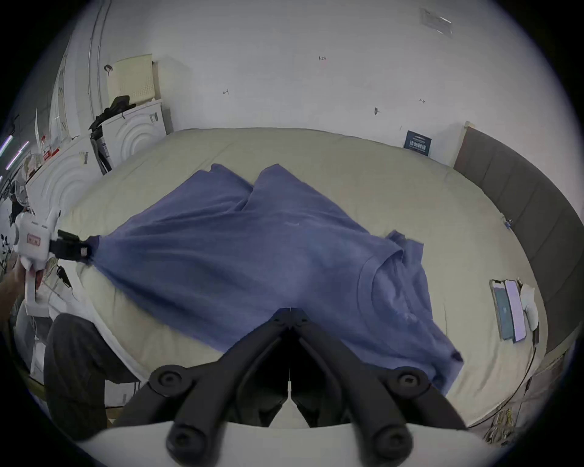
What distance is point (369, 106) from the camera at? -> Maybe 755mm.
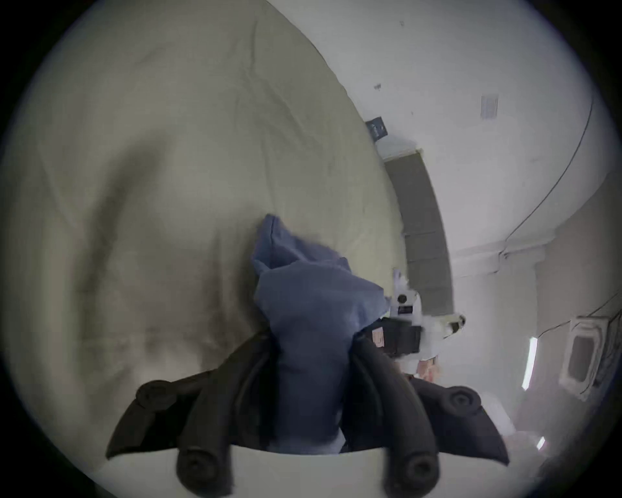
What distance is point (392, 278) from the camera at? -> Maybe 691mm.
